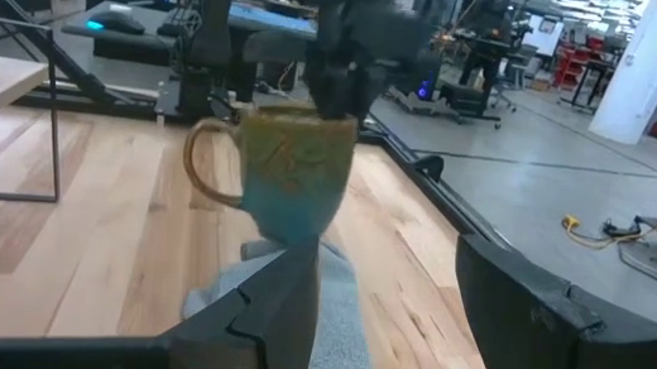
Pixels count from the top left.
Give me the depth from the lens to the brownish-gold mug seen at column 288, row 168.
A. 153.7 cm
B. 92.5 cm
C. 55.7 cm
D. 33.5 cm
D.
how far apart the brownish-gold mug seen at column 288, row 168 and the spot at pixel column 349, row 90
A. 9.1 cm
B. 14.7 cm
A.
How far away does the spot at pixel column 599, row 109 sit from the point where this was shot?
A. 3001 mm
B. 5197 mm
B.
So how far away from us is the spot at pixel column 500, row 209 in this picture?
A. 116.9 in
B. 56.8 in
A.
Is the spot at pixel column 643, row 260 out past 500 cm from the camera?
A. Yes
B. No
B.
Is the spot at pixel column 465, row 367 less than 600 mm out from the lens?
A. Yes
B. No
A.
